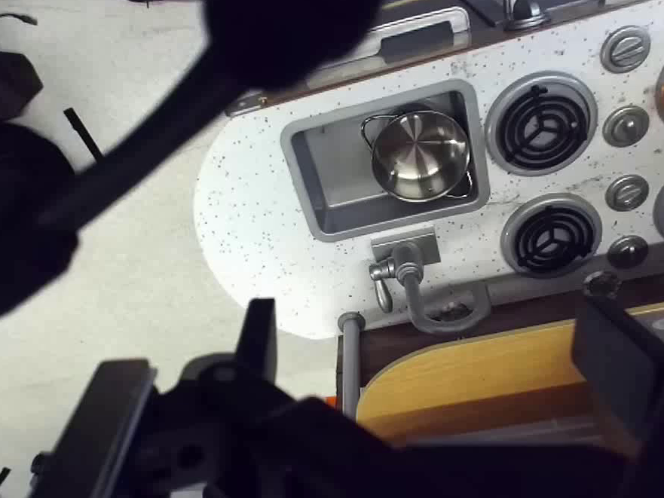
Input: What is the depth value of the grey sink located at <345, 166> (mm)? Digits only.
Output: 788
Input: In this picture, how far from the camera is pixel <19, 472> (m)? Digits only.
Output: 1.597
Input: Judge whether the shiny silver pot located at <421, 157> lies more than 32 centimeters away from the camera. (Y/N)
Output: Y
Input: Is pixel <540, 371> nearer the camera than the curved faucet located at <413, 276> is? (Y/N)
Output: Y
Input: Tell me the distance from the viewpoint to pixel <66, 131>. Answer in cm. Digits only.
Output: 106.9
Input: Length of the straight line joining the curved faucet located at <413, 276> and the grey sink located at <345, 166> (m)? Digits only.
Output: 0.185
